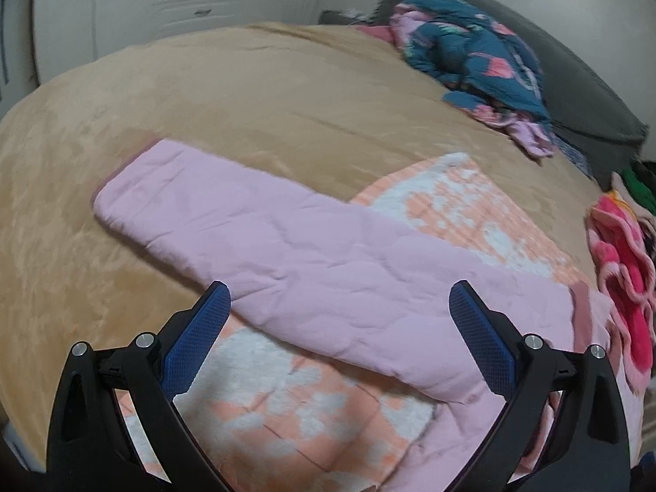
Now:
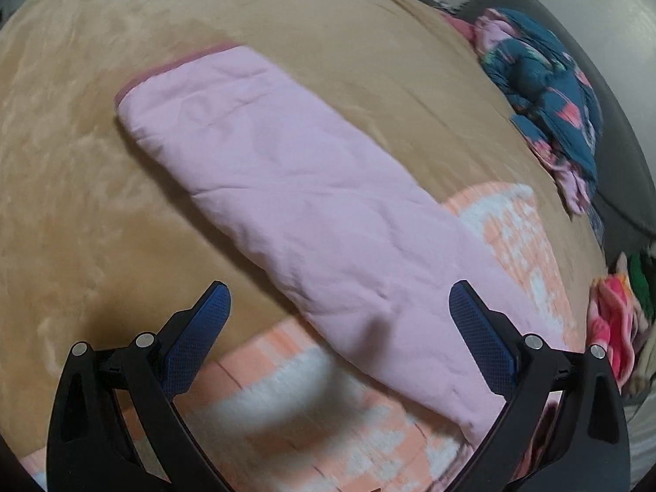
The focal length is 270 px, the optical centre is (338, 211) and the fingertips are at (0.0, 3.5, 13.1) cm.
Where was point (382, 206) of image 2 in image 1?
[274, 218]
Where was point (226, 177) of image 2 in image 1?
[160, 229]
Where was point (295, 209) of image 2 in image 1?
[203, 236]
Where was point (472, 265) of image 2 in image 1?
[381, 239]
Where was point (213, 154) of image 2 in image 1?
[151, 218]
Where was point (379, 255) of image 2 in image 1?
[271, 251]
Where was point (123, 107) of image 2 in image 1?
[96, 206]
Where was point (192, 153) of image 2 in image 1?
[139, 222]
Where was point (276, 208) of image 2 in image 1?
[191, 238]
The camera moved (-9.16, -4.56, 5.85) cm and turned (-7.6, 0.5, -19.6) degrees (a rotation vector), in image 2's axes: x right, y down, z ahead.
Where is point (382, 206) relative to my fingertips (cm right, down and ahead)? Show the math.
Same point in image 1: (274, 218)
Lens distortion: small
With the camera's turn undone = (274, 218) rotated by (7.6, -0.5, 19.6) degrees = (278, 160)
Disparity in x = 278 - 382 = -104 px
Pixels from centre = 278 - 338 = -60 px
Depth = (focal length * move right - pixels from centre * move ahead) / disparity = (270 * (-9.16) - (-60) * 5.85) / (-104) = (-2473.2 - (-351)) / (-104) = -2122.2 / (-104) = 20.4 cm
Right of the camera = (x - centre x) * depth / focal length = (382 - 338) * 20.4 / 270 = 3.3 cm
Down from the camera = (y - centre y) * depth / focal length = (206 - 211) * 20.4 / 270 = -0.4 cm
Offset = (right, down, depth) - fingertips = (3.3, -0.4, 20.4) - (0.0, 3.5, 13.1) = (3.3, -3.9, 7.3) cm
If I closed now, would that point be between the fingertips? no
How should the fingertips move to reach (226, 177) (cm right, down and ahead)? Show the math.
Same point in image 1: (160, 229)
Lens distortion: too large to triangulate
Estimated depth: about 14.5 cm
Right of the camera: about -6.4 cm
Down from the camera: about -1.9 cm
Offset = (right, down, depth) - fingertips = (-6.4, -1.9, 14.5) - (0.0, 3.5, 13.1) = (-6.4, -5.4, 1.4) cm
If I closed now, would that point be between the fingertips? no
